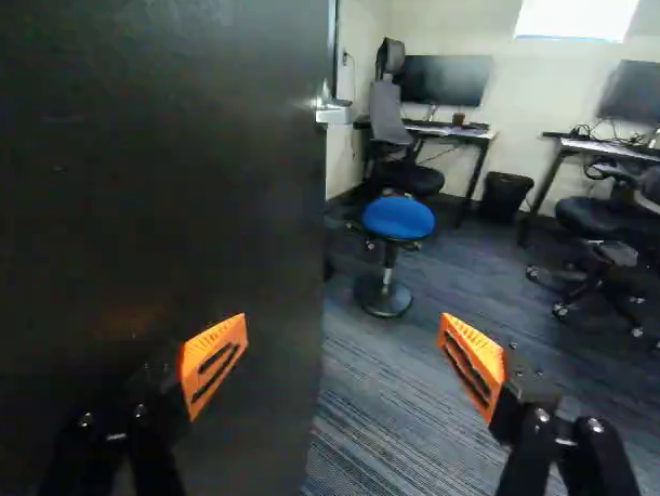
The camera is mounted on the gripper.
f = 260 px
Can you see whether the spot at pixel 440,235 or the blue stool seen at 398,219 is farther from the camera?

That would be the spot at pixel 440,235.

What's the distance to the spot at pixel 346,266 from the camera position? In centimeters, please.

It's roughly 176.0 cm from the lens.

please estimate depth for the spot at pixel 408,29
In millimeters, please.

The depth is 2432 mm.

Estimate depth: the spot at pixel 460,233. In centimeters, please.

About 224.4 cm.

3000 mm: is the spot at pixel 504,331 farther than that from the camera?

Nope

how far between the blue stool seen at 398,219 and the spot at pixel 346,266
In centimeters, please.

Around 67.7 cm.

